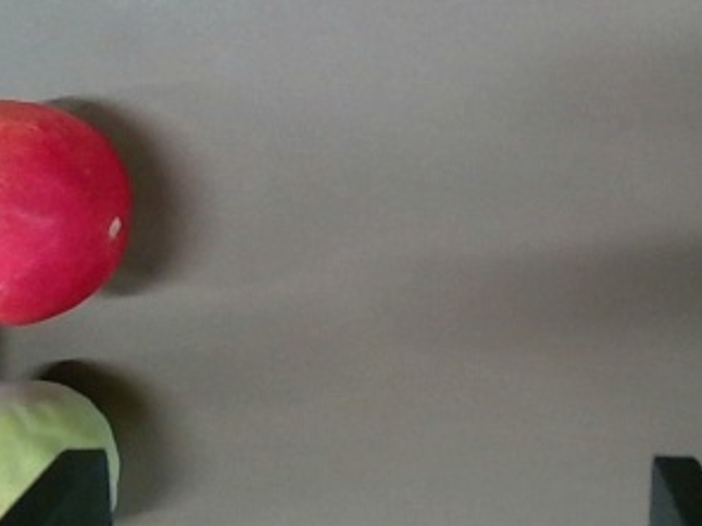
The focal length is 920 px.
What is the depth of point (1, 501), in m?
0.314
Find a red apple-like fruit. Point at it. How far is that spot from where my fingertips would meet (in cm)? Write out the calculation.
Where the fingertips would meet: at (388, 477), depth ≈ 16.4 cm
Red apple-like fruit: at (5, 198), depth ≈ 29.4 cm
Forward = object depth - fingertip depth = 29.4 - 16.4 = 13.0 cm
Right of the fingertips ≈ -13.1 cm
Down from the fingertips ≈ -4.1 cm
Total distance = sqrt(forward^2 + right^2 + down^2) = sqrt(13.0^2 + (-13.1)^2 + (-4.1)^2) = 18.9 cm
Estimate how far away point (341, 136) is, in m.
0.339
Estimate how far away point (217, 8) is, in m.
0.335
